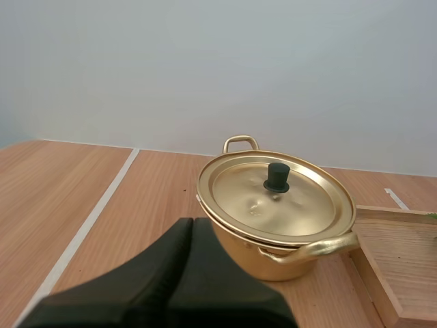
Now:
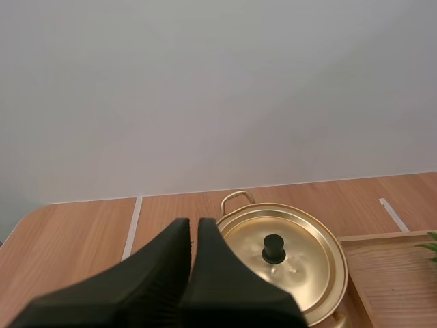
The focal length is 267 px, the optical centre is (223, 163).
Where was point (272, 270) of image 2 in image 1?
[274, 196]
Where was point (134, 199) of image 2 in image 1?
[131, 149]
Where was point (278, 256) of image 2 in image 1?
[282, 186]
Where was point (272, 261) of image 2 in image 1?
[274, 189]
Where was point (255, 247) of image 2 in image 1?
[256, 179]
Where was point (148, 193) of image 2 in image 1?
[146, 147]
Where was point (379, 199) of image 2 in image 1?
[385, 189]
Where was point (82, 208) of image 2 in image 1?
[75, 148]
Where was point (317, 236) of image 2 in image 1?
[323, 183]
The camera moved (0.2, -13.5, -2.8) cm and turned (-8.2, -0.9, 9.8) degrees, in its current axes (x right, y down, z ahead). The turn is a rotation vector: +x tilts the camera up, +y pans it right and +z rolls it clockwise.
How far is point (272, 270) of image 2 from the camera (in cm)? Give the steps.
Match in image 1: (274, 196)
Lens distortion: small
Without the rotation = (274, 196) rotated by (8.2, 0.9, -9.8) degrees = (280, 148)
Parallax in y = 148 - 270 = -122 px
Pixels from centre = 148 - 163 = -15 px
Depth = (focal length * move down - pixels from centre * move ahead) / parallax = (267 * (-13.5) - (-15) * (-2.8)) / (-122) = (-3604.5 - 42) / (-122) = -3646.5 / (-122) = 29.9 cm
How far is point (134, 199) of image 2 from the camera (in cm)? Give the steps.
Match in image 1: (131, 149)
Lens distortion: small
Without the rotation = (131, 149) rotated by (8.2, 0.9, -9.8) degrees = (130, 126)
Parallax in y = 126 - 199 = -73 px
Pixels from centre = 126 - 163 = -37 px
Depth = (focal length * move down - pixels from centre * move ahead) / parallax = (267 * (-13.5) - (-37) * (-2.8)) / (-73) = (-3604.5 - 103.6) / (-73) = -3708.1 / (-73) = 50.8 cm
